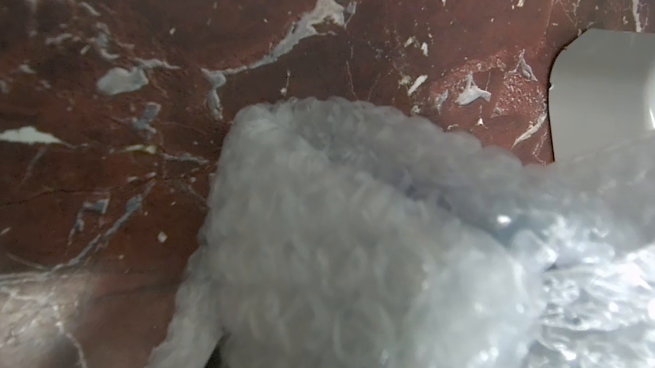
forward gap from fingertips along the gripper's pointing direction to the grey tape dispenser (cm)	12.5
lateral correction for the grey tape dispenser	right
